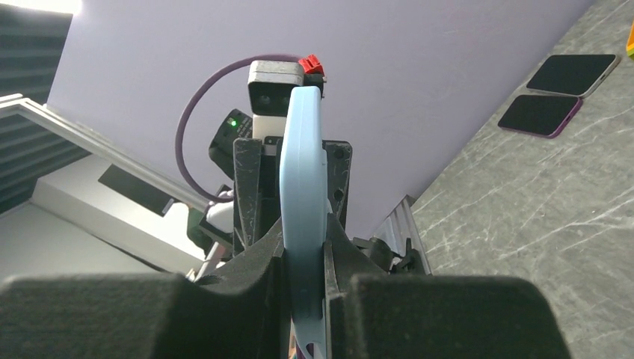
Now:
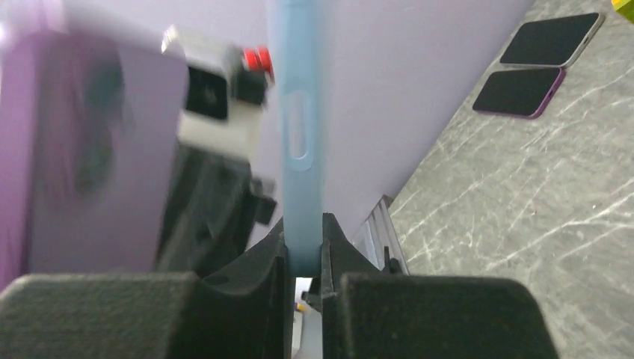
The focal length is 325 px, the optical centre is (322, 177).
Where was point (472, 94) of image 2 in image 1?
[498, 112]
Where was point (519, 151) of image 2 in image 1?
[536, 164]
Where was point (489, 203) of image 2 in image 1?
[505, 205]
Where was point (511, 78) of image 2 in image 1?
[535, 102]
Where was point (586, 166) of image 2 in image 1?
[591, 179]
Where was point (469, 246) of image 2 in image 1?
[484, 240]
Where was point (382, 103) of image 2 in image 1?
[416, 112]
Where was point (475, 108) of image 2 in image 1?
[500, 125]
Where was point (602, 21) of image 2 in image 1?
[618, 62]
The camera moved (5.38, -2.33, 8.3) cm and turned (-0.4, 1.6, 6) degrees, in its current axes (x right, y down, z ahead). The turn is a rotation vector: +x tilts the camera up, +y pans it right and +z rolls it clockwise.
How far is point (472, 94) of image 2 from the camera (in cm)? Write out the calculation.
Match in image 1: (498, 112)
Lens distortion: small
Without the rotation = (498, 112) rotated by (0.4, -1.6, -6) degrees = (479, 93)
Disparity in x = 479 − 472 = 7 px, too small to triangulate
Depth ≈ 58.7 cm
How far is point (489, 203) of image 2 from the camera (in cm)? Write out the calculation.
Match in image 1: (505, 205)
Lens distortion: small
Without the rotation = (505, 205) rotated by (0.4, -1.6, -6) degrees = (495, 184)
Disparity in y = 184 − 203 = -19 px
Pixels from centre = 184 − 177 = 7 px
Depth = (focal length × move down − pixels from centre × move ahead) ÷ disparity = (325 × (-2.33) − 7 × 8.3) ÷ (-19) = (-757.25 − 58.1) ÷ (-19) = -815.35 ÷ (-19) = 42.9 cm
